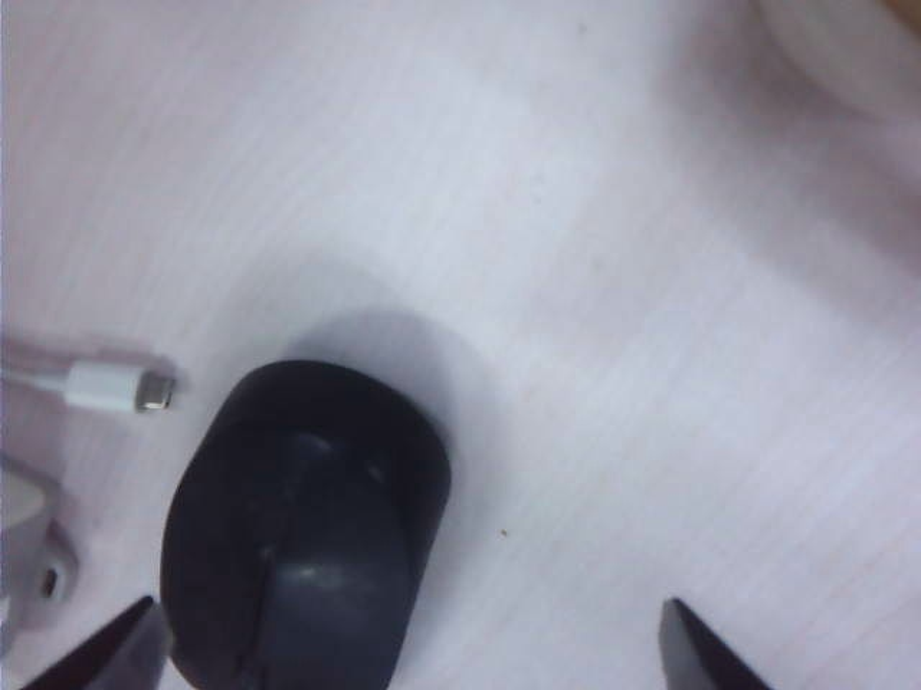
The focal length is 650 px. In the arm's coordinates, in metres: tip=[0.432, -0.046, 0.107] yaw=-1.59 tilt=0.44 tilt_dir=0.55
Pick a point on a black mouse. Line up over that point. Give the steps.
Black mouse: pixel (311, 495)
Spot straight below the gripper: (506, 460)
Gap right in the picture ≈ -0.034 m
Gap up in the picture ≈ 0.000 m
Picture right, in the arm's axes = (cos(yaw), sin(yaw)) = (cos(-1.59), sin(-1.59)) = (-0.019, -1.000)
Picture up, in the arm's axes = (-sin(yaw), cos(yaw)) = (1.000, -0.019)
Move = gap right × picture right + gap up × picture up = -0.034 × (-0.019, -1.000) + 0.000 × (1.000, -0.019) = (0.001, 0.034) m
Goal = tip + move = (0.432, -0.046) + (0.001, 0.034) = (0.433, -0.012) m
Distance to move = √(0.001² + 0.034²) = 0.034 m
Lined up before moving (within 0.02 m)? 0.034 ≥ 0.02, so no
